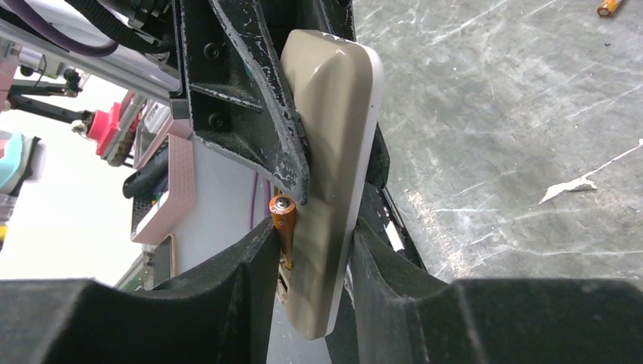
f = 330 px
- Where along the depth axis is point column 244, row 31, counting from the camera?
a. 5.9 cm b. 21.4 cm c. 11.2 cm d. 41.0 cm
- c. 11.2 cm
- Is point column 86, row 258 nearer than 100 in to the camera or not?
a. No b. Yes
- b. Yes
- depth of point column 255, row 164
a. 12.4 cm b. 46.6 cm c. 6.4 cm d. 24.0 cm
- a. 12.4 cm
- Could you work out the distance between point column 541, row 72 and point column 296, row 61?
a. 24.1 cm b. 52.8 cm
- a. 24.1 cm
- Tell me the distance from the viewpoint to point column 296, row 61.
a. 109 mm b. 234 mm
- a. 109 mm
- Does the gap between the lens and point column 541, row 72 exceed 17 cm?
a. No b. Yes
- b. Yes
